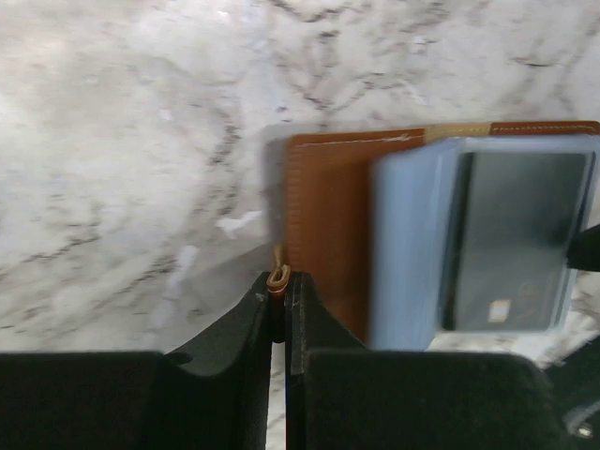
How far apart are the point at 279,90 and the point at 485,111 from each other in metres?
0.096

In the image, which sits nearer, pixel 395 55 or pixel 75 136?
pixel 75 136

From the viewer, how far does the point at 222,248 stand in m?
0.153

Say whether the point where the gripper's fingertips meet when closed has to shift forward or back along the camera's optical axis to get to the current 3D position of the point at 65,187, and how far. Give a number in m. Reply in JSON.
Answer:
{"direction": "back", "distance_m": 0.021}

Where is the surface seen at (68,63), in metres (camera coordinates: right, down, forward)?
(-0.067, -0.047, 0.118)

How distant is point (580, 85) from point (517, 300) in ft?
0.359

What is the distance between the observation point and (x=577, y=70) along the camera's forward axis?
0.633ft

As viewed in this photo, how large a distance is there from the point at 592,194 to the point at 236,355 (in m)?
0.179

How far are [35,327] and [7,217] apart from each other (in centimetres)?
3.9

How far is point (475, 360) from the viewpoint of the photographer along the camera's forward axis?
0.109 ft

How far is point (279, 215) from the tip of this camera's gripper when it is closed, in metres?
0.026

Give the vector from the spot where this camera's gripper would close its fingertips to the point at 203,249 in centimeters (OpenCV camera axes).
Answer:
(-2.9, -1.1, 0.2)

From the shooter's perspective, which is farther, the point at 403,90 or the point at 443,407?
the point at 403,90

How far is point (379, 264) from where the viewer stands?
0.510 ft

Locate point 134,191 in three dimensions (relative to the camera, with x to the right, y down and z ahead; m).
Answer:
(-0.055, -0.011, 0.136)

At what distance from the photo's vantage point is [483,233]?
17.7 centimetres

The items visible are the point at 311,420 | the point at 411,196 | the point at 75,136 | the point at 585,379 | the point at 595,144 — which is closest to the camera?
the point at 311,420

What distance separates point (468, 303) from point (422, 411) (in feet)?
0.567

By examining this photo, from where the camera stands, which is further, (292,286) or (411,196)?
(411,196)

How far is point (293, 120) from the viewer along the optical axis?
0.149 m

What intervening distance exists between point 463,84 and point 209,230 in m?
0.121

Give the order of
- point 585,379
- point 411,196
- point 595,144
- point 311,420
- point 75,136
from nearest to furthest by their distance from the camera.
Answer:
point 311,420, point 75,136, point 411,196, point 595,144, point 585,379

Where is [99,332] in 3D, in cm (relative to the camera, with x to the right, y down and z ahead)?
(-7.2, 3.9, 14.5)

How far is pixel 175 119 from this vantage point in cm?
13.4

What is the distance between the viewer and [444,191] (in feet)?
0.542

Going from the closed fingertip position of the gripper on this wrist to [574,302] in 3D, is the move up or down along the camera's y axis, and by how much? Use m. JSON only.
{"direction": "down", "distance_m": 0.028}

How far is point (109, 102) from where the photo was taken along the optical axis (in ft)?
0.411
